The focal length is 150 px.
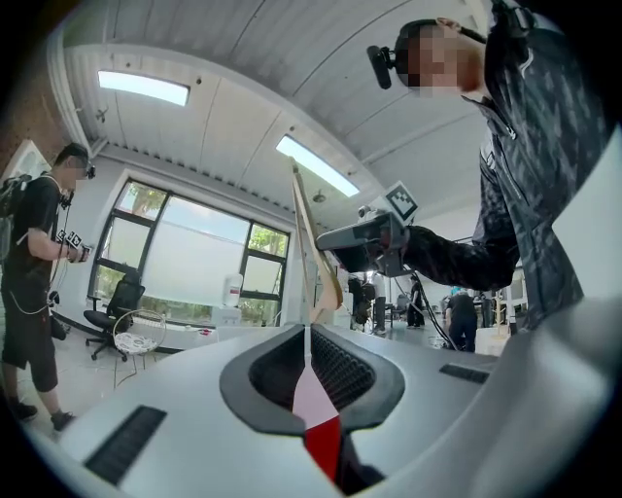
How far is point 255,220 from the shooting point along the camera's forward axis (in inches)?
121.79

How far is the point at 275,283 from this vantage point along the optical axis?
3258 millimetres

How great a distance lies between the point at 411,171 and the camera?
1832 millimetres

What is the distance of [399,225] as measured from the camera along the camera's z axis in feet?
0.713

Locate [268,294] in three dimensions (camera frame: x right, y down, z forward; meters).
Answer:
(-0.939, 0.989, 3.104)

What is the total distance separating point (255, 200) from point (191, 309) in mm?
2398

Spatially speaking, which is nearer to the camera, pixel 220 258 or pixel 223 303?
pixel 223 303

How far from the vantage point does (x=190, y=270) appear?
221.5 centimetres

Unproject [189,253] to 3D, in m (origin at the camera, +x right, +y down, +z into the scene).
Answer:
(-2.224, 0.071, 2.228)

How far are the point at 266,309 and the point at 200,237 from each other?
2.025 meters

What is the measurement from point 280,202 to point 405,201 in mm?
3004

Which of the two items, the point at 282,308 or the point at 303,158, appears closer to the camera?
the point at 303,158

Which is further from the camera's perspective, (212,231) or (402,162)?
(212,231)

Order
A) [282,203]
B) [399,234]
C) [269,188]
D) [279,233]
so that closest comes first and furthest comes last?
[399,234], [269,188], [282,203], [279,233]

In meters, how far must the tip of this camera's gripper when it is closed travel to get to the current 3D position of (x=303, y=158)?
1.745

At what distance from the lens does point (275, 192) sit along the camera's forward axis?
8.692ft

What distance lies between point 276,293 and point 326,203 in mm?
2246

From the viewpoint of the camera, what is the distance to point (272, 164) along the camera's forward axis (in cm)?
202.1

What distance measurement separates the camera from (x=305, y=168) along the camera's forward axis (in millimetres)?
2066

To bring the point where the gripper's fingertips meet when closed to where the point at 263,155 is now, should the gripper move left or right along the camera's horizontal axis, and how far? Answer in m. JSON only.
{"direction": "left", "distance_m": 0.686}

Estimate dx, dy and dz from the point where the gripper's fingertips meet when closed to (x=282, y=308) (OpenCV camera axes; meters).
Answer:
(-0.645, 1.254, 2.965)

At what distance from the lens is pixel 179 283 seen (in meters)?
2.048

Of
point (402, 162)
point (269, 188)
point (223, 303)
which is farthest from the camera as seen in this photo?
point (269, 188)

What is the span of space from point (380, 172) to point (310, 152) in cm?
121.6

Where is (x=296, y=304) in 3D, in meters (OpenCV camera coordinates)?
(-0.270, 1.041, 2.652)

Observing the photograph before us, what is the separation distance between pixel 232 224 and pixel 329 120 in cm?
254.0

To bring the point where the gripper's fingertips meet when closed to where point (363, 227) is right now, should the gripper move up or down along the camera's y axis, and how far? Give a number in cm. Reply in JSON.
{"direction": "up", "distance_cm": 9.0}
